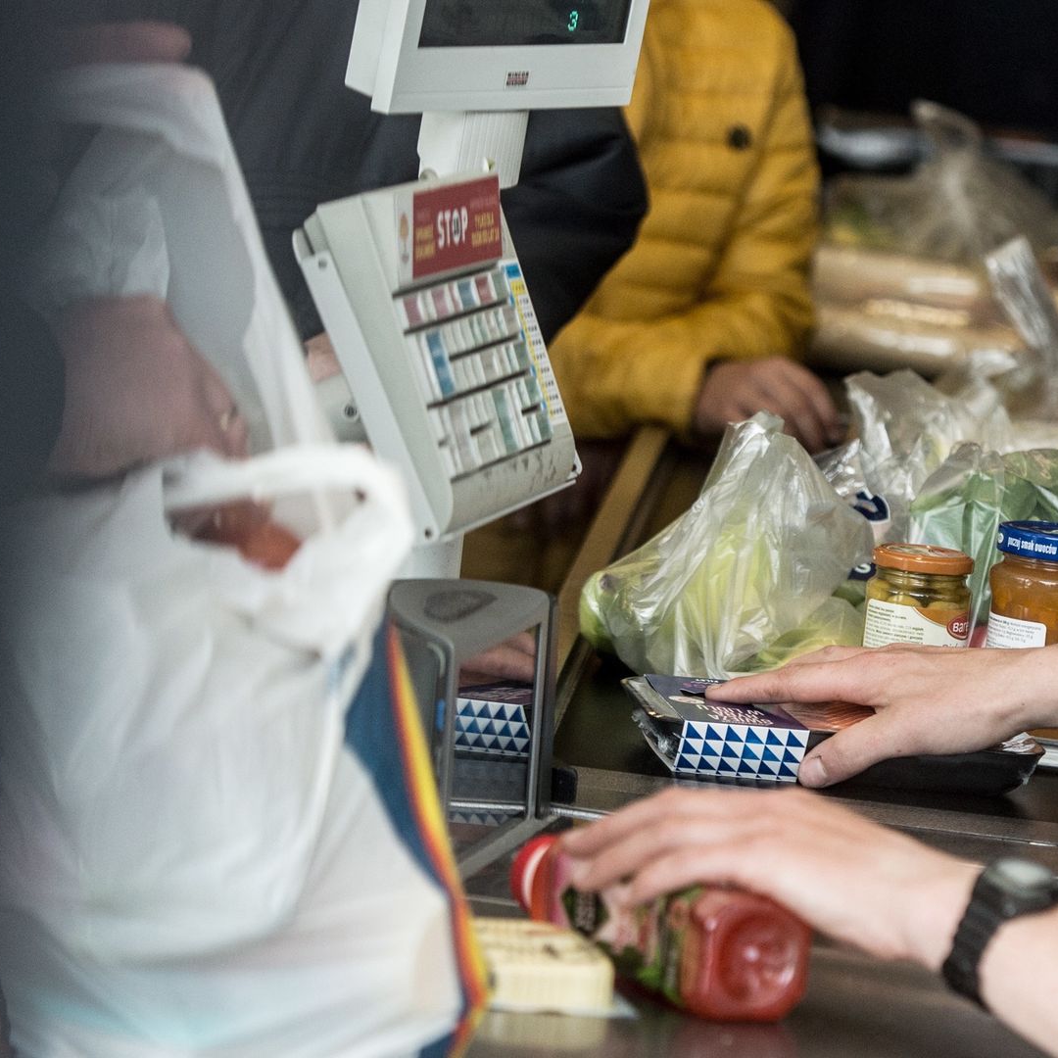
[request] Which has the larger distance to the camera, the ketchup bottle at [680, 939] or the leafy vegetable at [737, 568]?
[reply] leafy vegetable
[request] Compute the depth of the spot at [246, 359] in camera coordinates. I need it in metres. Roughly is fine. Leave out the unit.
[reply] 1.3
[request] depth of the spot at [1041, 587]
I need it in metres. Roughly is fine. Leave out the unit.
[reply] 1.8
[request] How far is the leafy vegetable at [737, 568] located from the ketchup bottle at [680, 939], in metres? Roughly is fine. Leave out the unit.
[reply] 0.5
